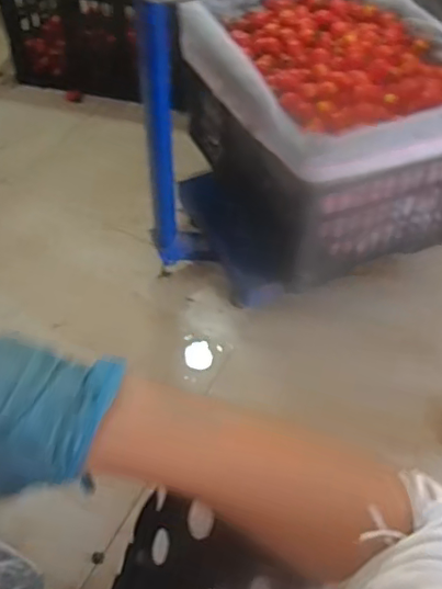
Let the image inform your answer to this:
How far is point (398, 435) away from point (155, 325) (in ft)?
1.380

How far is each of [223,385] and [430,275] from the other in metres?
0.430

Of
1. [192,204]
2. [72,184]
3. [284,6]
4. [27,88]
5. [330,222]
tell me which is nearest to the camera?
[330,222]

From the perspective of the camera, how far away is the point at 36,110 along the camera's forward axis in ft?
4.776

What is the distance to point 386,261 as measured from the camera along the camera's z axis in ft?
3.803

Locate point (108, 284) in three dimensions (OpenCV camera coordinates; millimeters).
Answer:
(-202, -18, 1114)

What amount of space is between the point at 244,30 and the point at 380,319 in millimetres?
550

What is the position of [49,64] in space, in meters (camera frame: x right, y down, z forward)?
(-0.413, -0.556, 1.473)

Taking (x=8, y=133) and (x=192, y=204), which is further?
(x=8, y=133)

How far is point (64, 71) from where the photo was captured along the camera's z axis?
148.1 cm

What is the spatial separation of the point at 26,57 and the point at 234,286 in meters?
0.829

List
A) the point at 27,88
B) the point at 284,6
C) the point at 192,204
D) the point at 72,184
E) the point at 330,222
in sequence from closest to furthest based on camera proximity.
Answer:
the point at 330,222 < the point at 284,6 < the point at 192,204 < the point at 72,184 < the point at 27,88

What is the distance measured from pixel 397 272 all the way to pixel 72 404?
3.043 feet

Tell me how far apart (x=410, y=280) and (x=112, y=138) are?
0.718m

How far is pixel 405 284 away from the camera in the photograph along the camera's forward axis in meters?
1.118

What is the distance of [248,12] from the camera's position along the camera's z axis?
1075 mm

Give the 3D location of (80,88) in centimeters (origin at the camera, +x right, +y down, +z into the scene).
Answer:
(-34.2, -50.2, 149.0)

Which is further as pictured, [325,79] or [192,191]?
[192,191]

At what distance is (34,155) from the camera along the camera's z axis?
1376mm

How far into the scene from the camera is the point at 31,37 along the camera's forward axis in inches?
57.03

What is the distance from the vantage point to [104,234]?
1.196 m

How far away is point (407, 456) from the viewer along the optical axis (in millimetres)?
926

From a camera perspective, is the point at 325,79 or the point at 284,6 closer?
the point at 325,79
